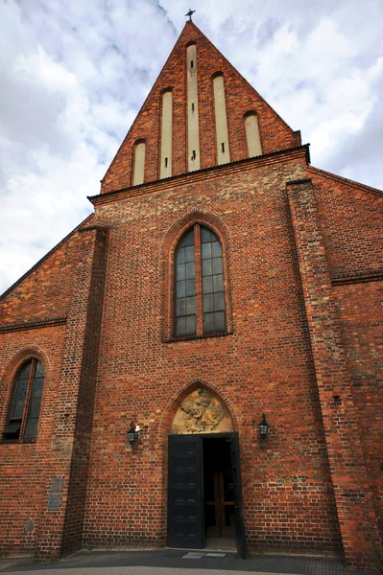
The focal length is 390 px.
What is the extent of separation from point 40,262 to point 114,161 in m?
4.07

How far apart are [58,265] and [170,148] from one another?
507cm

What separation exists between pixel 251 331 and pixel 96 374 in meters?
4.08

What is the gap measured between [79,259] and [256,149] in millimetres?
5943

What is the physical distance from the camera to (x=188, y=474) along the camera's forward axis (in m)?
8.25

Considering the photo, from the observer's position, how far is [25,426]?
980cm

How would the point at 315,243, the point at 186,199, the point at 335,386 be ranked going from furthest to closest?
the point at 186,199 > the point at 315,243 > the point at 335,386

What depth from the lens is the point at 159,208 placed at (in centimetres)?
1130

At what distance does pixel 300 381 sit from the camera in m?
8.02

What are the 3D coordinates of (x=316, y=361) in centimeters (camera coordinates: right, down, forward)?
(245, 146, 762)

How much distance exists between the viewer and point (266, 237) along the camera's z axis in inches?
382

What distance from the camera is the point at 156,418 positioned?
28.9ft

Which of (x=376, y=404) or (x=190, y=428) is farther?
(x=190, y=428)

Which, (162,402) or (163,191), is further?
(163,191)

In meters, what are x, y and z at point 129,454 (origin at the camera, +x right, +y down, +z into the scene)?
(-1.40, 3.77, 8.73)

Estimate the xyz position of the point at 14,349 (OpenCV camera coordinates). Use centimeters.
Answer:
(-494, 173, 1084)

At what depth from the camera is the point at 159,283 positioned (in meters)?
10.2

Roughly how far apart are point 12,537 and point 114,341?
15.8 feet

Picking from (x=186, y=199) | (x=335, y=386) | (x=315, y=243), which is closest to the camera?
(x=335, y=386)

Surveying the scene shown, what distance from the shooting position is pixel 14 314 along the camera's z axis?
11508 millimetres

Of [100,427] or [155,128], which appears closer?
[100,427]

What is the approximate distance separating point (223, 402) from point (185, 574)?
128 inches

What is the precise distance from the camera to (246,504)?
7.57 m
